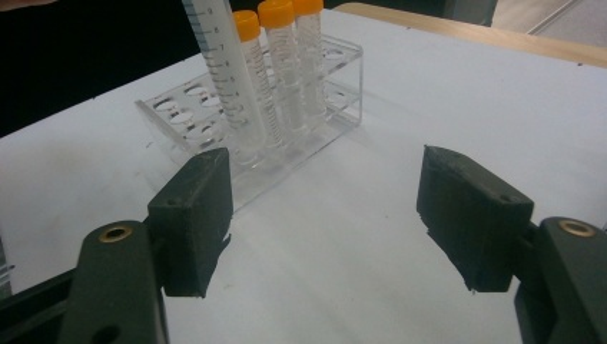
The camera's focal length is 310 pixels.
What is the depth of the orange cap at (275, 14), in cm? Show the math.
True size ≈ 2.0 cm
Opposite edges: (259, 14), (294, 14)
Apparent size = 294 − 259 = 35 px
Depth = focal length × true size / apparent size = 310 × 2.0 / 35 = 17.7 cm
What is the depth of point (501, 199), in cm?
6.9
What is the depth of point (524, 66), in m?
0.33
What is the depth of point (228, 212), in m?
0.09
